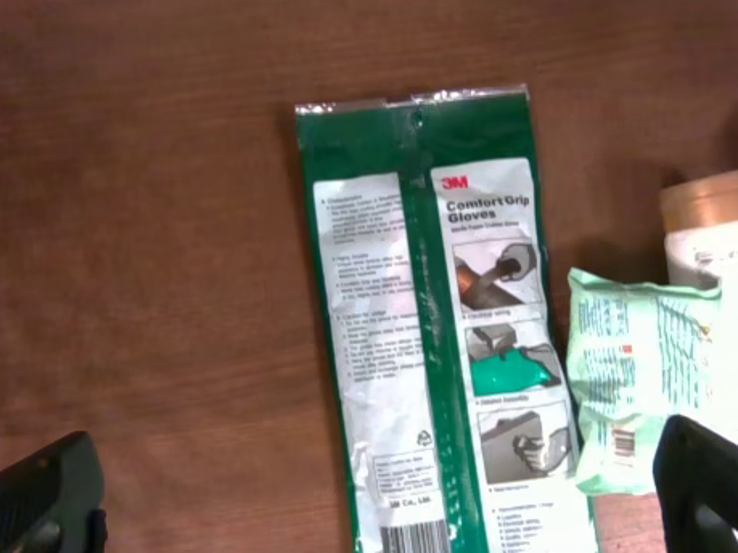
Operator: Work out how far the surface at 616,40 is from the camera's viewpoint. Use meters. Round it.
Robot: Its depth is about 0.33 m.
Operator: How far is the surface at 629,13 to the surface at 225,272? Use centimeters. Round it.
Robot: Approximately 30 cm.
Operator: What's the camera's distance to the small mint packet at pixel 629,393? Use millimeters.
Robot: The camera is 281 mm from the small mint packet at pixel 629,393.
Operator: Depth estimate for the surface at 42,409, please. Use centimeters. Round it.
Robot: Maybe 30 cm.
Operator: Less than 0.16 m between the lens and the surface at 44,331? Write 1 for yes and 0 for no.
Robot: 0
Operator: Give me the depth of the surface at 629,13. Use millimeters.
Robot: Close to 334 mm.
